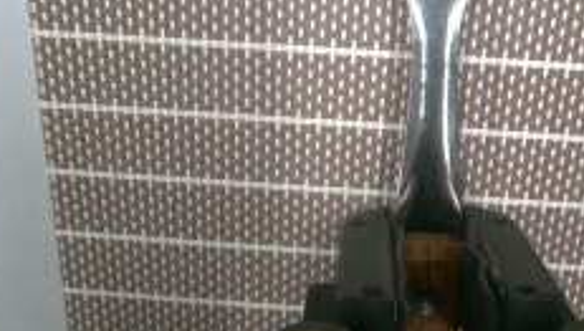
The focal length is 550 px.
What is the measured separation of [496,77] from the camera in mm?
96

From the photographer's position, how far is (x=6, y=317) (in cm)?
12.6

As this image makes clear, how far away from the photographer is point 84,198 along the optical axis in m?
0.115

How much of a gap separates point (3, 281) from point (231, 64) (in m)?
0.068

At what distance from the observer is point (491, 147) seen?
99mm

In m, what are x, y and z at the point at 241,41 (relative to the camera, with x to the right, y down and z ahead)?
(-0.008, -0.022, 0.103)

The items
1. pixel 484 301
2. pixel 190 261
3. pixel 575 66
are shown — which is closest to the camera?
pixel 484 301

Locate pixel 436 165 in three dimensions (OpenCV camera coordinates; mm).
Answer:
(26, 0, 95)

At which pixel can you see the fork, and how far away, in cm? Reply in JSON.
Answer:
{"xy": [433, 107], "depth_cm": 9.6}

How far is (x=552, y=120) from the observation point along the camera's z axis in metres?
0.096

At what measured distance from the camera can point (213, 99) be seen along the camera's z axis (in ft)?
0.348

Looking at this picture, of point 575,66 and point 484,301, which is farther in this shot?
point 575,66

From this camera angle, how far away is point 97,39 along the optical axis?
0.108 meters

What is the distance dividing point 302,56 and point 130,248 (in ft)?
0.171

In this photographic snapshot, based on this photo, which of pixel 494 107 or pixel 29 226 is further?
pixel 29 226

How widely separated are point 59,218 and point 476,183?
8.3cm

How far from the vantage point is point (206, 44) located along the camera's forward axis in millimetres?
104
